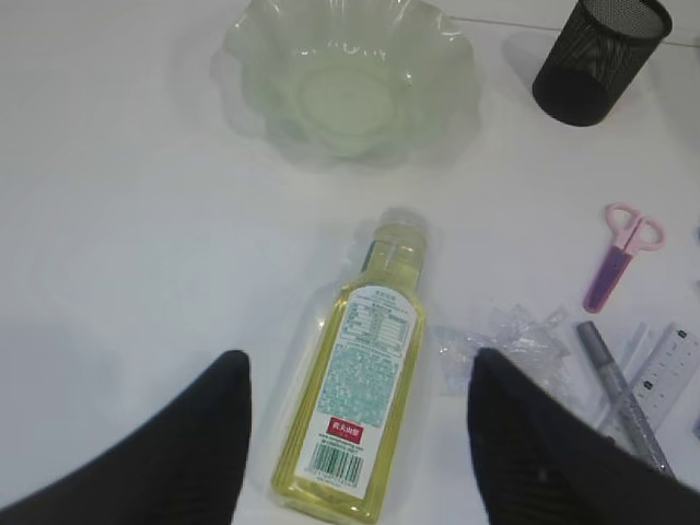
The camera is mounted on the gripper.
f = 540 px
depth of the spot at (651, 409)
36.6 centimetres
Given the spot at (67, 170) and the spot at (197, 408), return the one farther from the camera.
The spot at (67, 170)
What's the camera depth reading for the spot at (657, 104)?
56.5 centimetres
Where along the depth axis is the spot at (617, 97), counting from the camera?
51.5 centimetres
How far back from the lens is the spot at (595, 235)?
46.0 centimetres
If I'm looking through this camera, how far away is the spot at (503, 341)?
39.3 centimetres
